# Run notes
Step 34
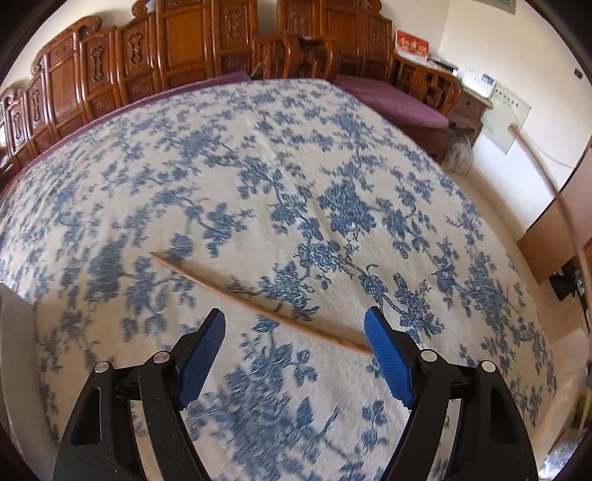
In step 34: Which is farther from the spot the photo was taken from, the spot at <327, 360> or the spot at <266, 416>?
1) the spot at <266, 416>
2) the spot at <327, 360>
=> 2
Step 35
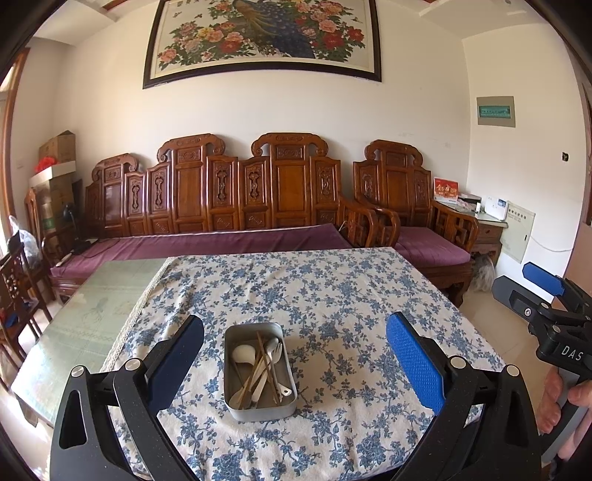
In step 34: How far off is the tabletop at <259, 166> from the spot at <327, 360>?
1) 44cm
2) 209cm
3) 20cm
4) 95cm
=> 3
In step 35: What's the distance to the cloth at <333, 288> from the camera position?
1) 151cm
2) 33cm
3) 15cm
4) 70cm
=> 4
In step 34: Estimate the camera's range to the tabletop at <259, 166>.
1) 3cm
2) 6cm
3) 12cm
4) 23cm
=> 4
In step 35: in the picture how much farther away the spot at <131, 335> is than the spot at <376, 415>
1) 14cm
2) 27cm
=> 1
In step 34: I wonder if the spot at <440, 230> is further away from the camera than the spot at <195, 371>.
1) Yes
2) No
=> 1
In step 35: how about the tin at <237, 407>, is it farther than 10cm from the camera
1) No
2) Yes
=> 2
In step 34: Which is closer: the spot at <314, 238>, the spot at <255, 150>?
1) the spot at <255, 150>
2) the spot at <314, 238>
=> 2
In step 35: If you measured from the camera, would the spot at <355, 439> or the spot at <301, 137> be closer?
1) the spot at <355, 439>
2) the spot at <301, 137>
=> 1
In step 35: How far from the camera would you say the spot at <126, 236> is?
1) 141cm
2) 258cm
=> 1
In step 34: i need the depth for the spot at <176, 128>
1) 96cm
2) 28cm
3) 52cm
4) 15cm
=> 2
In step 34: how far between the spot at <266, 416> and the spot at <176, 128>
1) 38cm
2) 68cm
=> 1
